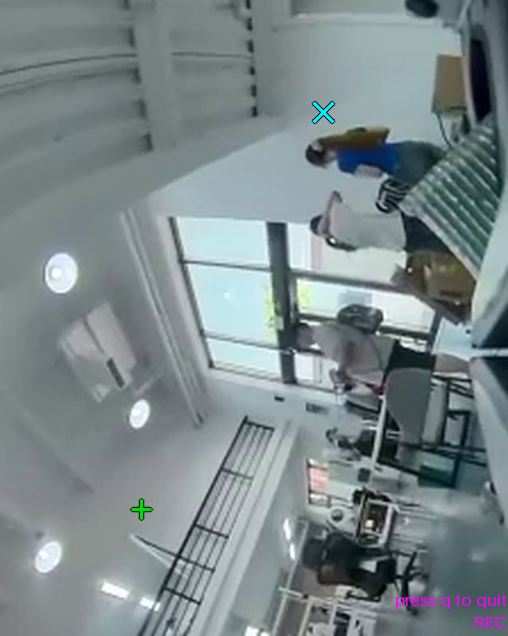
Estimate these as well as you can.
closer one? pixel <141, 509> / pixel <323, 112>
pixel <323, 112>

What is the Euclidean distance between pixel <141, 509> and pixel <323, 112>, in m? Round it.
7.3 metres

